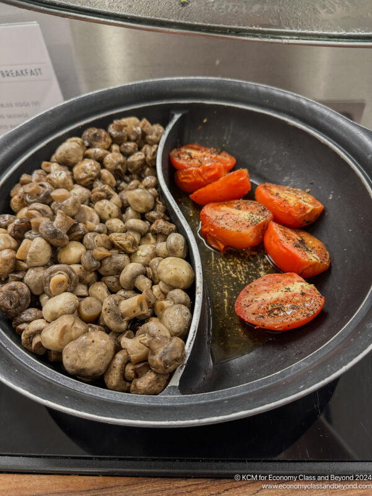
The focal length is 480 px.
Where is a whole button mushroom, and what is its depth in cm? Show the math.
Position in the image: (88, 354)
Opposite edges: (65, 367), (111, 341)
Apparent size = sqrt((111 - 65)**2 + (367 - 341)**2) = 53 px
Physical size ~ 3.3 cm
Distance = focal length * physical size / apparent size = 480 * 3.3 / 53 = 29.9 cm
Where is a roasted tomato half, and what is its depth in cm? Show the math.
Position in the image: (279, 302)
Opposite edges: (235, 304), (323, 299)
Apparent size = sqrt((323 - 235)**2 + (304 - 299)**2) = 88 px
Physical size ~ 6.5 cm
Distance = focal length * physical size / apparent size = 480 * 6.5 / 88 = 35.5 cm
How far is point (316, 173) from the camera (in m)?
0.420
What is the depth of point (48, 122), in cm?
41.8
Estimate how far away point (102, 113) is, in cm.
44.5
